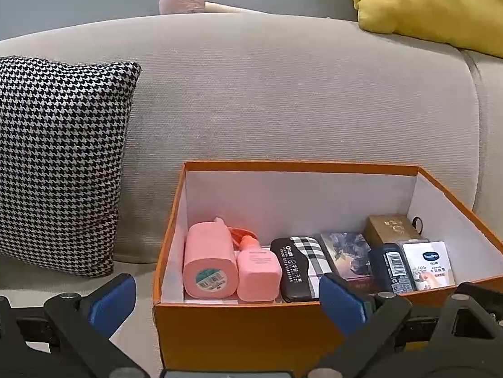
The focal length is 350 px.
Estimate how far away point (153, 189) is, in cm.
40.2
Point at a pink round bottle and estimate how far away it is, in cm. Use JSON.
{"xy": [210, 262], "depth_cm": 32.5}
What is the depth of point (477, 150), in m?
0.394
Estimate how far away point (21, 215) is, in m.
0.325
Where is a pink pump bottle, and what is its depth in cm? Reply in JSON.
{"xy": [257, 271], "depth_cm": 32.2}
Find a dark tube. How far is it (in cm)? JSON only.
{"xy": [391, 267], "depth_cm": 30.5}
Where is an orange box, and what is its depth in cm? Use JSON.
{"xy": [248, 330], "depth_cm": 20.2}
